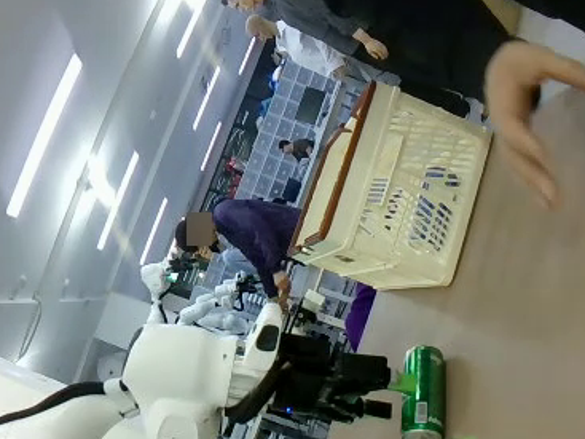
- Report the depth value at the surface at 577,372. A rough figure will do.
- 0.47m.
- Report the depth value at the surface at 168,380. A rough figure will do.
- 0.58m.
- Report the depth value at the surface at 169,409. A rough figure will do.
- 0.57m.
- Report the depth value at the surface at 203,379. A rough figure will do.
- 0.58m.
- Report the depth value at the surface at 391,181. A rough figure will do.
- 0.77m.
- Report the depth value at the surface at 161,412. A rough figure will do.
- 0.57m.
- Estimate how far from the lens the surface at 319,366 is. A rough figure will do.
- 0.61m.
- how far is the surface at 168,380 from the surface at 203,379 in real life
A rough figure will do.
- 0.04m.
